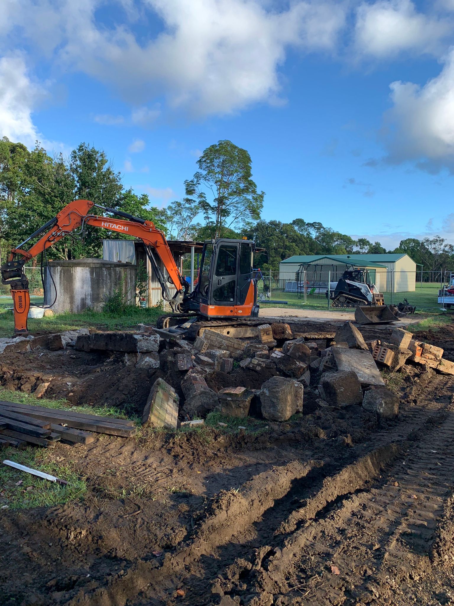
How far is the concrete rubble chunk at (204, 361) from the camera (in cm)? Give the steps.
Opposite edges: (194, 358), (215, 365)
Physical size ~ 39.5 cm
Apparent size = sqrt((215 - 194)**2 + (365 - 358)**2) = 22 px
Focal length ~ 430 px
Depth = focal length * physical size / apparent size = 430 * 39.5 / 22 = 772.0 cm
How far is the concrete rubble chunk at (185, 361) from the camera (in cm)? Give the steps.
Opposite edges: (184, 353), (184, 370)
Physical size ~ 28.4 cm
Apparent size = 370 - 353 = 17 px
Depth = focal length * physical size / apparent size = 430 * 28.4 / 17 = 718.4 cm
